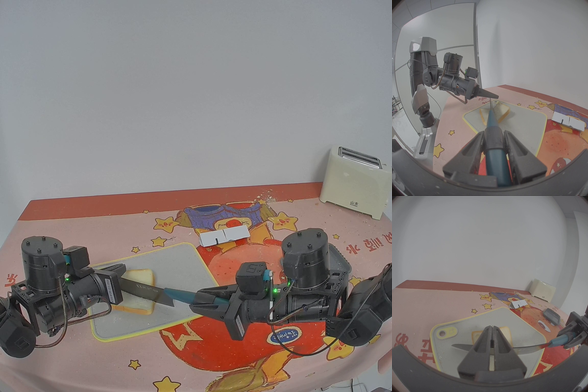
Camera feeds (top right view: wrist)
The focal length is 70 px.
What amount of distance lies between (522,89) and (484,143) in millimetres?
529

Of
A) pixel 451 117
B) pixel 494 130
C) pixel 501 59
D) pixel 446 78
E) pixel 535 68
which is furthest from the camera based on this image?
pixel 501 59

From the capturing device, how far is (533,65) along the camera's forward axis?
0.388 metres

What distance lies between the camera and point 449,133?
6.61 inches

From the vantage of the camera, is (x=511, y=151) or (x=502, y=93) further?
(x=502, y=93)

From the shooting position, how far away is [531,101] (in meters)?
0.295

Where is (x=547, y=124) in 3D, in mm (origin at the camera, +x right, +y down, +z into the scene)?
(170, 81, 147)

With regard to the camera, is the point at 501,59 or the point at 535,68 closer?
the point at 535,68

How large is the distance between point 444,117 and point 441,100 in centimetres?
40.6

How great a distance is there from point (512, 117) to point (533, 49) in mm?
492

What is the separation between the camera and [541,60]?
325 mm

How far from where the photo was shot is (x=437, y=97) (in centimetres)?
52.8

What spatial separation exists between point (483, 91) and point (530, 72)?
43.4cm

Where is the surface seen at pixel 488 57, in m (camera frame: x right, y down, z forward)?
(-0.037, -0.643, 0.955)

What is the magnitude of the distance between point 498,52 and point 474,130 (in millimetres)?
849

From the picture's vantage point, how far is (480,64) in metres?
1.284

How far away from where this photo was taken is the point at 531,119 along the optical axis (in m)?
0.182

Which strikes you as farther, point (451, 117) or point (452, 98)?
point (452, 98)

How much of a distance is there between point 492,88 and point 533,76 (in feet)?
1.210

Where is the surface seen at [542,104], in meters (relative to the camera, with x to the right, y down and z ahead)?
(0.249, 0.030, 0.262)

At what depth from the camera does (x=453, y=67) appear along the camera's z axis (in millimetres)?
178

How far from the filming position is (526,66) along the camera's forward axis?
1.473ft

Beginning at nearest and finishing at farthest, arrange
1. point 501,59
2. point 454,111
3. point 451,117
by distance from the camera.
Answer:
point 451,117
point 454,111
point 501,59
